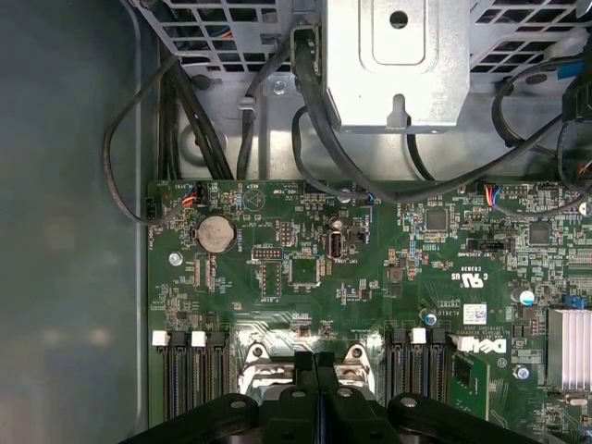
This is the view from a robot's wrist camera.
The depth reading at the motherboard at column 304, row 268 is 8.1 in.
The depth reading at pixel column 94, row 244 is 6.2 in.
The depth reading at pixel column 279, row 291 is 8.1 in.
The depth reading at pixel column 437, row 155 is 8.6 in.
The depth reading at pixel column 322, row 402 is 4.5 in.
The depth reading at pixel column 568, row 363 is 7.7 in.
